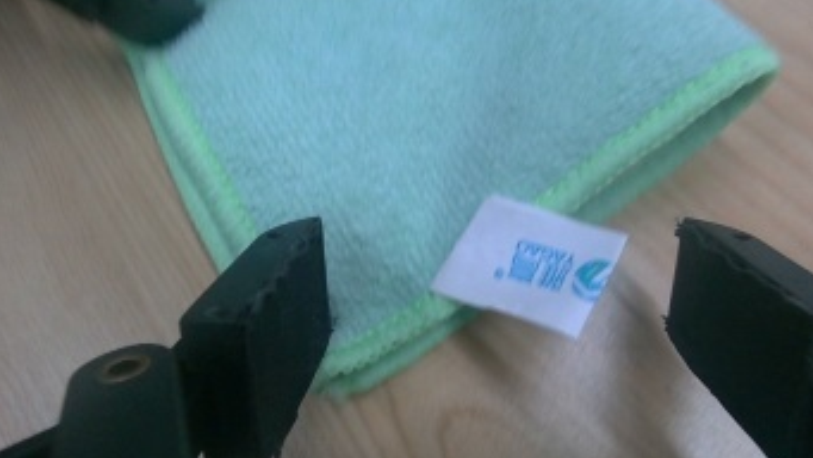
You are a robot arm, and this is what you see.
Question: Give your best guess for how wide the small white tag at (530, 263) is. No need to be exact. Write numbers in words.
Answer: Three centimetres.

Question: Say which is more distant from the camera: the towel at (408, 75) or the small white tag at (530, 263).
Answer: The towel.

